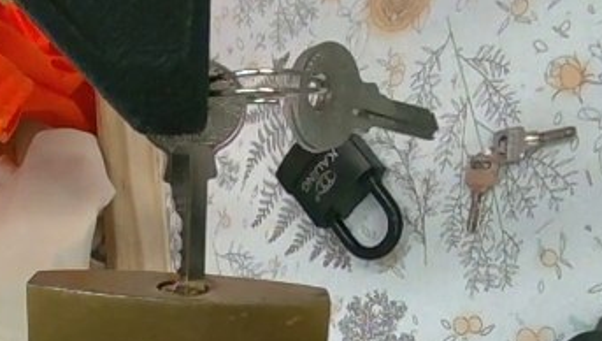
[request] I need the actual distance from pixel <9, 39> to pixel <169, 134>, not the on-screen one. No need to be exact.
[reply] 15 inches.
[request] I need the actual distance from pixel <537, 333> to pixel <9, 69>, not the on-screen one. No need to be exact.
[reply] 13 inches.
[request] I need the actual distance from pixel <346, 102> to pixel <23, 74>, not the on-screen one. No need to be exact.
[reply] 15 inches.
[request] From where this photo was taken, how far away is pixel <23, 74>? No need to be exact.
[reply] 19 inches.
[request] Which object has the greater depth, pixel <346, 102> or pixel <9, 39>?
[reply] Pixel <9, 39>.
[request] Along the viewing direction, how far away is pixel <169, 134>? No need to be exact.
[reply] 5 inches.
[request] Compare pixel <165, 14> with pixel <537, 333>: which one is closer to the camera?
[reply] Pixel <165, 14>.
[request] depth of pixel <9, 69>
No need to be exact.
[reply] 17 inches.
